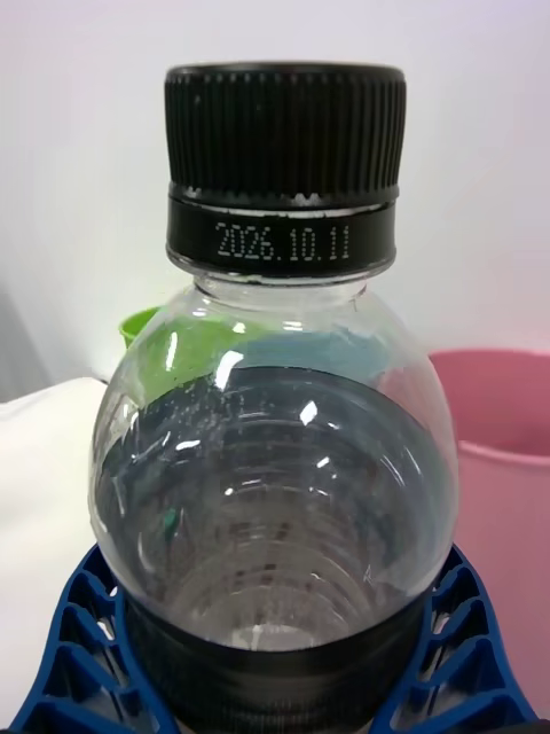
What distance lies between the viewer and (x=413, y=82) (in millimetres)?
352

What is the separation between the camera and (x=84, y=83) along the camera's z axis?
640mm

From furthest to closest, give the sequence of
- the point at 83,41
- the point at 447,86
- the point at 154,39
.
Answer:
the point at 83,41 > the point at 154,39 > the point at 447,86

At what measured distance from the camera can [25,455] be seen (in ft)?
2.252

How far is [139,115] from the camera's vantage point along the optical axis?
0.583m

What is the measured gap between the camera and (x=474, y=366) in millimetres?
359

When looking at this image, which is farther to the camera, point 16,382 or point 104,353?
point 16,382

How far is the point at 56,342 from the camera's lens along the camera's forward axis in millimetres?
1013

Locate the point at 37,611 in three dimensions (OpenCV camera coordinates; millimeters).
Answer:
(-221, 229, 422)

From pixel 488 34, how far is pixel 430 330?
22.0cm

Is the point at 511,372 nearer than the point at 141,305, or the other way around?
the point at 511,372

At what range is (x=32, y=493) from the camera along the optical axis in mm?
597

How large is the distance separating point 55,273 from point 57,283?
0.068 feet

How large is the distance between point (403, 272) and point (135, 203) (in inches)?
16.76

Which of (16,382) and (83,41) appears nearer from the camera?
(83,41)

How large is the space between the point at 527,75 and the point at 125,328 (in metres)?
0.422

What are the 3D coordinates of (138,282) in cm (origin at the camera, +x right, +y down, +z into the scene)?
(-20.9, -13.9, 71.1)

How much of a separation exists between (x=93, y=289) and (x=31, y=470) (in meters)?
0.340

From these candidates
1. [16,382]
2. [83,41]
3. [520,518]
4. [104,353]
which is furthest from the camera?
[16,382]

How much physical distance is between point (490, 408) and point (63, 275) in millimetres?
815

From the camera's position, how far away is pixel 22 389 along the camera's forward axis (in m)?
1.299

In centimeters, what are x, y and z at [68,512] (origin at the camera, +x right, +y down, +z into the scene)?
(-25.1, 17.6, 55.6)

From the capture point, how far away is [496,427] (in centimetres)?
36.3
